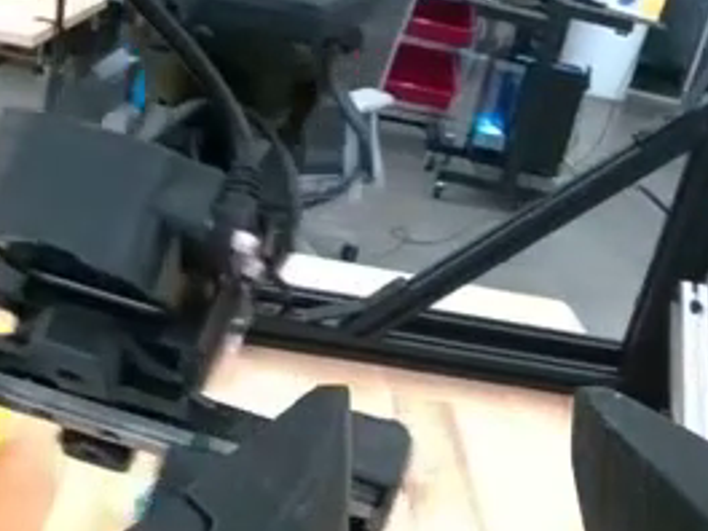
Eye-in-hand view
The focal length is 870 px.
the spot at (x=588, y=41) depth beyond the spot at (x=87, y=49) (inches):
71.5
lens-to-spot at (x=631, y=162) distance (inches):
22.8
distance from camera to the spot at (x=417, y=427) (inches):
22.2
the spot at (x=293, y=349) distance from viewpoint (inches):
24.5
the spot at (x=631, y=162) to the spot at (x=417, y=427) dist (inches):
9.0
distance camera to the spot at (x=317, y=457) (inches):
3.3
